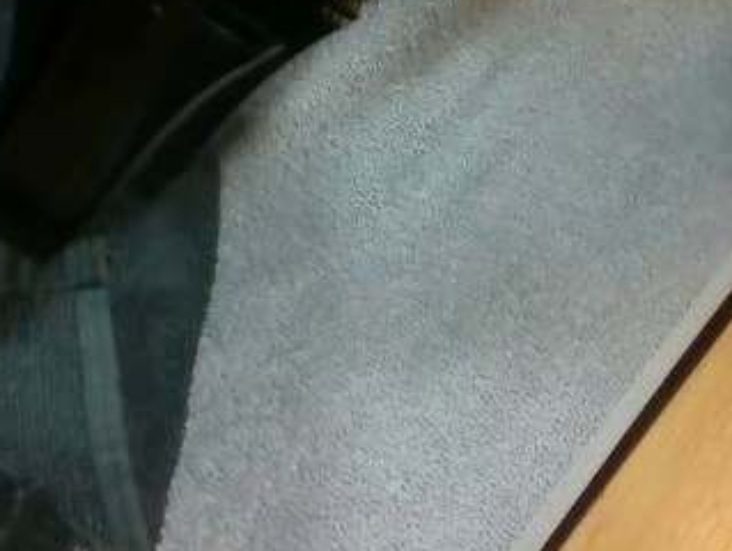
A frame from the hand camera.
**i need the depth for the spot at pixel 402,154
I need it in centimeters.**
45

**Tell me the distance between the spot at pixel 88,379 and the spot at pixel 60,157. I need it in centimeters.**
7

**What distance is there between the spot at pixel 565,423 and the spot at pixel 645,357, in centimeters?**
4

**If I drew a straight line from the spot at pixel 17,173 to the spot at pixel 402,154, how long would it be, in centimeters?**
16

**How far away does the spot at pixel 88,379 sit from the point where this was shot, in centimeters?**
35

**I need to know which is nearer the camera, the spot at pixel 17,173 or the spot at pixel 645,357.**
spot at pixel 17,173

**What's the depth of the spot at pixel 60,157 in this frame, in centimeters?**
31

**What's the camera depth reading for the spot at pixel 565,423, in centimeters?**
43

